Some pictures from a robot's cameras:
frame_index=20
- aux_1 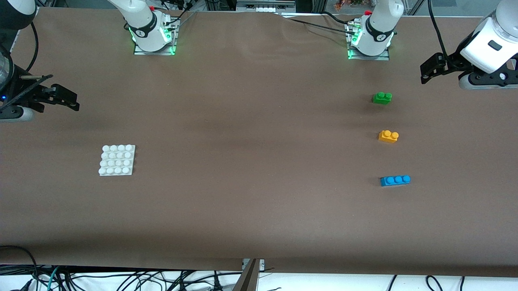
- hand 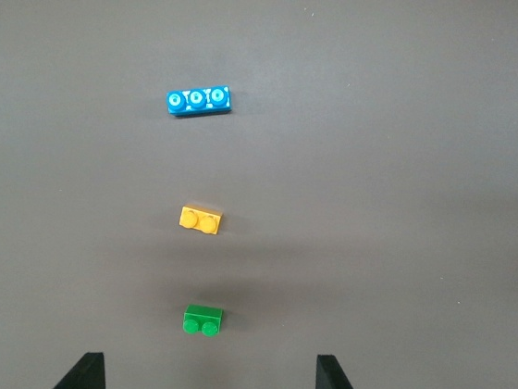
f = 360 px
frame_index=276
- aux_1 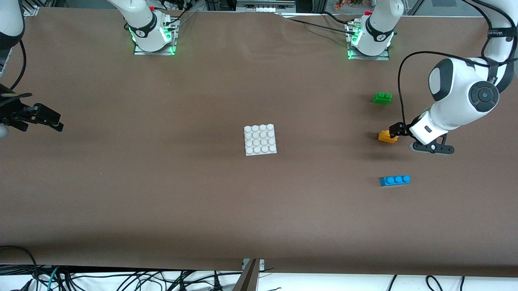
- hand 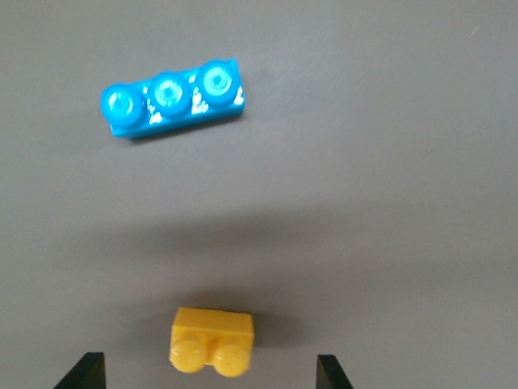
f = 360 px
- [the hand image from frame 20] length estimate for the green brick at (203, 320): 6.5 centimetres
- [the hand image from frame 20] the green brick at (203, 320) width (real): 4.5 centimetres
